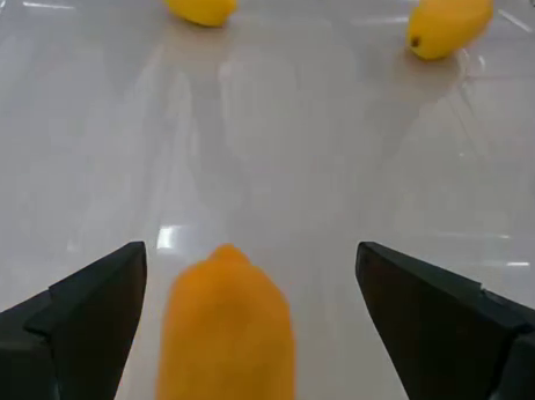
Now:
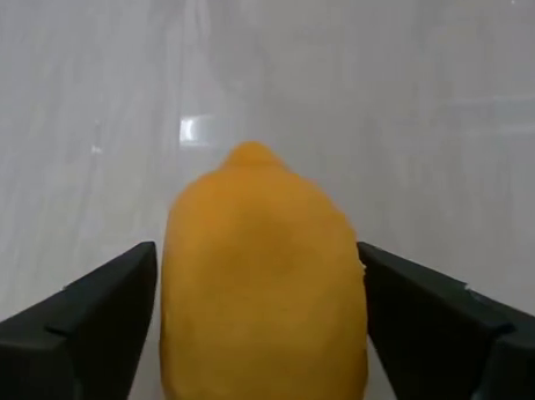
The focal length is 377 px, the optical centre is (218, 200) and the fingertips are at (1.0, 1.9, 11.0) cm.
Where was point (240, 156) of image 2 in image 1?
[222, 252]
